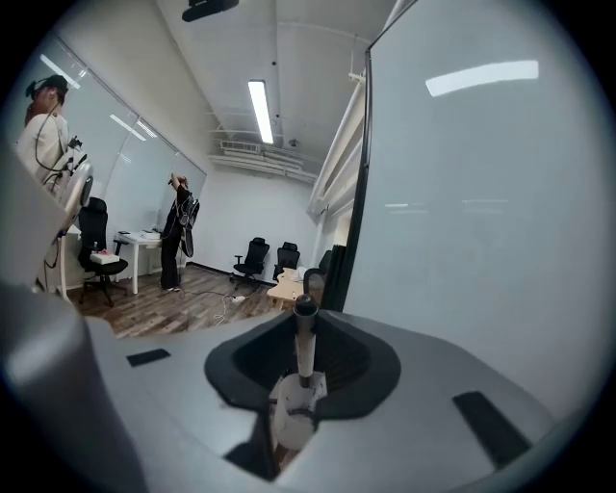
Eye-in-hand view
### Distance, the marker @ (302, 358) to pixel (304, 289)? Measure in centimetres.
About 86.5 centimetres apart.

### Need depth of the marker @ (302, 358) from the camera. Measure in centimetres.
The depth is 11.7 centimetres.

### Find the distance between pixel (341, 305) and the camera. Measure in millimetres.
180 millimetres.

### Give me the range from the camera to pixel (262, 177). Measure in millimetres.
Its depth is about 3349 millimetres.

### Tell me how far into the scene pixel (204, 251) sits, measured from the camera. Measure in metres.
Depth: 3.147 metres.

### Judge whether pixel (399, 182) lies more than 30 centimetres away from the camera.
no

